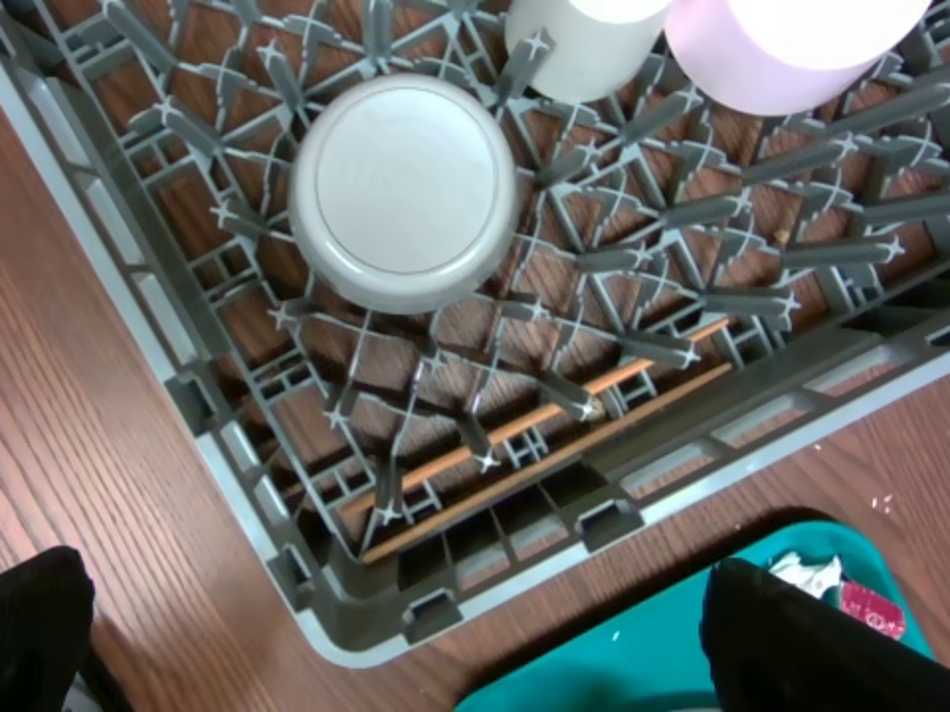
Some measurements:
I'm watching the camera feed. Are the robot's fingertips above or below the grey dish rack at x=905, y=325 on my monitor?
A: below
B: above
A
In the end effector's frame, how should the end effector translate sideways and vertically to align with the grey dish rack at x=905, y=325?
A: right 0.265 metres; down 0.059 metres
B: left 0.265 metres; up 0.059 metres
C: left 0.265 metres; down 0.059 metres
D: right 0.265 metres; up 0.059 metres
A
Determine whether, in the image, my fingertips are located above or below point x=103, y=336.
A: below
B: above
A
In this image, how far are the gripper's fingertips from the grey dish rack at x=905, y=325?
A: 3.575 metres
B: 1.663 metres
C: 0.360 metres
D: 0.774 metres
C
